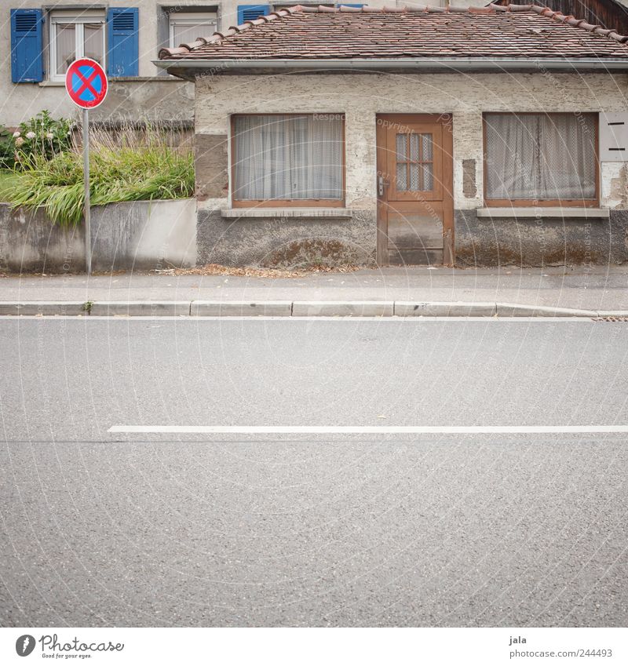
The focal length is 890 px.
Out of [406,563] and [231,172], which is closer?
[406,563]

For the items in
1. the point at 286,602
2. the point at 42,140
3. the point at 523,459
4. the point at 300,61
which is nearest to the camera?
the point at 286,602

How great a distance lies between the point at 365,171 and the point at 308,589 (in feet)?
41.6

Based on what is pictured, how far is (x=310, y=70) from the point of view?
15.1m

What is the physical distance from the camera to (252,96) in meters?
15.3

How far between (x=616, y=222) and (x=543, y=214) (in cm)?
133

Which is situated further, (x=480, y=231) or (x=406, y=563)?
(x=480, y=231)

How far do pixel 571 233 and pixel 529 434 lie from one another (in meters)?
10.8

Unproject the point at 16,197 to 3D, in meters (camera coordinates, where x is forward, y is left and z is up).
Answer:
(15.51, 5.18, 2.37)

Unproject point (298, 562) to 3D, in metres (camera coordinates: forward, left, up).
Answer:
(3.44, 0.06, -0.89)

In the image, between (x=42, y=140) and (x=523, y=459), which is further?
(x=42, y=140)

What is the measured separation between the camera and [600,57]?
14797mm

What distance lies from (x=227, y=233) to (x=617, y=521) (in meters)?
12.0

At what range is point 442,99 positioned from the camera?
599 inches

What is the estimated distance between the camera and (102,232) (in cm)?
1503

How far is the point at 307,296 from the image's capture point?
11.8 m

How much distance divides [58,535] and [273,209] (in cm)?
1190

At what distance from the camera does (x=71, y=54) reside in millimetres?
23547

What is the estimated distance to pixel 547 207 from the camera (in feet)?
51.0

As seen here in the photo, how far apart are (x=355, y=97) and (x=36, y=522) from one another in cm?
1240

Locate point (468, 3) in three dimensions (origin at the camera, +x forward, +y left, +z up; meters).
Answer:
(23.09, -4.01, 8.56)

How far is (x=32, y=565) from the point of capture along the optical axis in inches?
135

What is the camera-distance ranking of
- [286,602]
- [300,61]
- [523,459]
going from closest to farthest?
[286,602]
[523,459]
[300,61]
